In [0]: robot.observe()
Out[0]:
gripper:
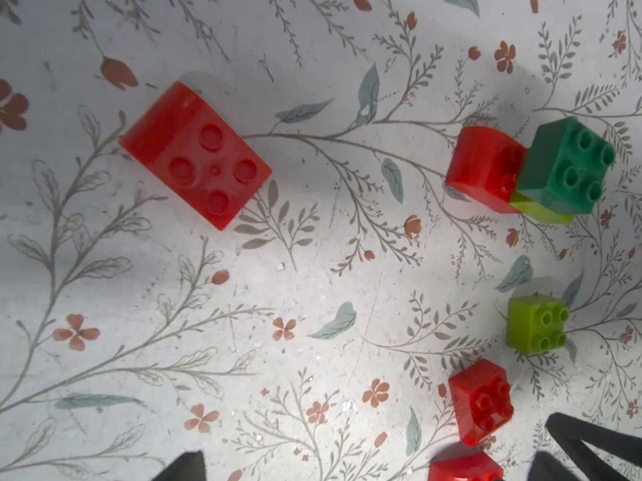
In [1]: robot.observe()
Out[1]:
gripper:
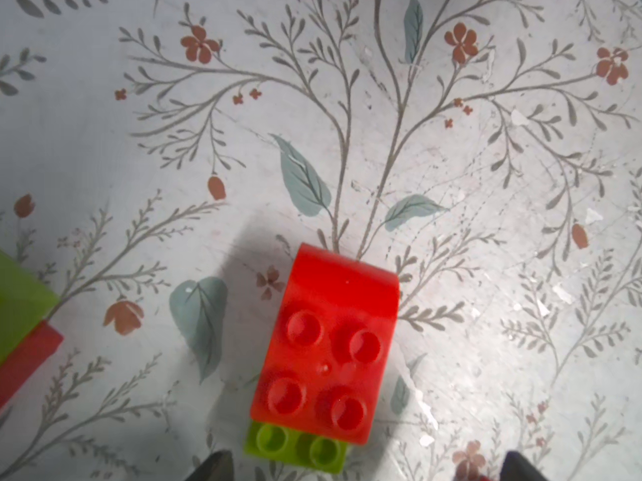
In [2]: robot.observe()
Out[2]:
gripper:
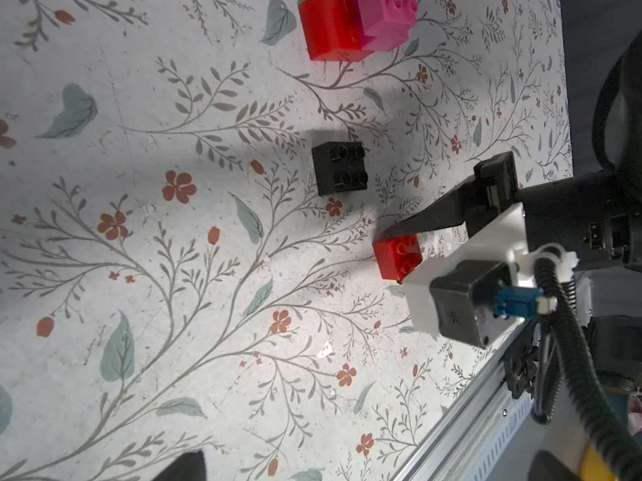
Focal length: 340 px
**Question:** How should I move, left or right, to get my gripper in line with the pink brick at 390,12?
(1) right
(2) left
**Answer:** 1

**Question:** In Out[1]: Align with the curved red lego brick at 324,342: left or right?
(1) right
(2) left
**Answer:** 2

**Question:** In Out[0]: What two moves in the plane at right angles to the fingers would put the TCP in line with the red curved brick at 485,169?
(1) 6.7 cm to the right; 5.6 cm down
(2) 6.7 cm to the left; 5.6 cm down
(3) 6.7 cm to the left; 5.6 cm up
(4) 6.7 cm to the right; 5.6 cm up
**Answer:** 4

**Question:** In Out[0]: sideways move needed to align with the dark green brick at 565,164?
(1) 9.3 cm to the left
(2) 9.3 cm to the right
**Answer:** 2

